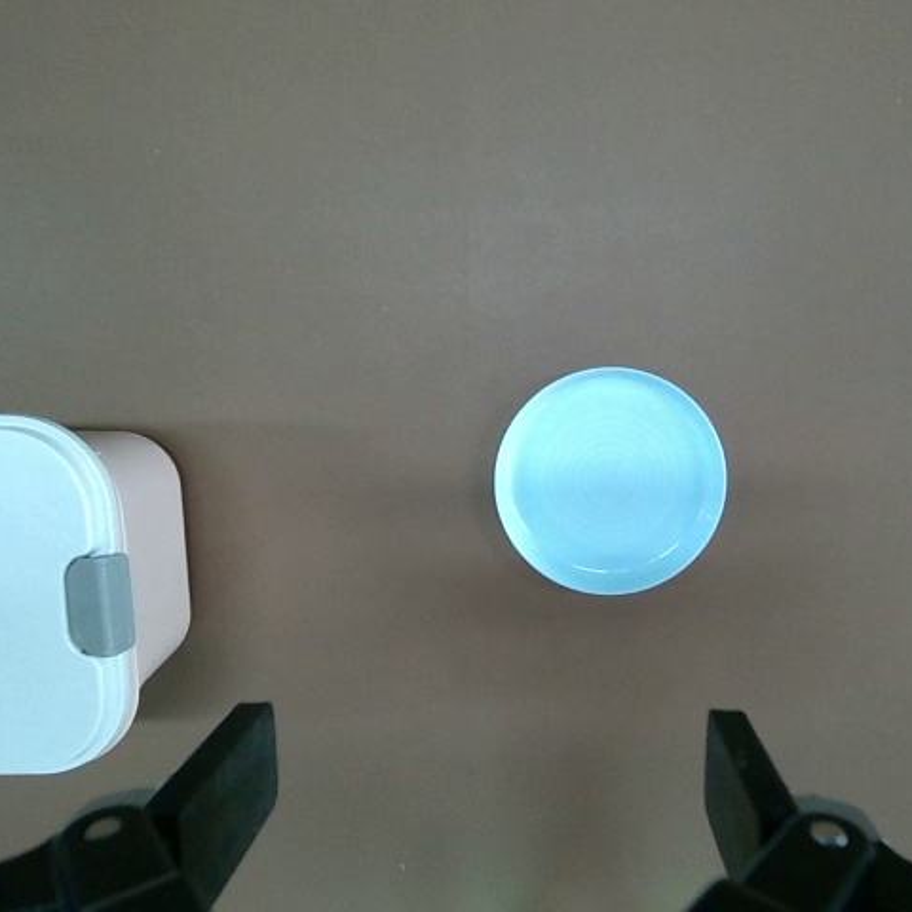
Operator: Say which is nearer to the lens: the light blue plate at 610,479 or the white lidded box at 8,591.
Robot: the white lidded box
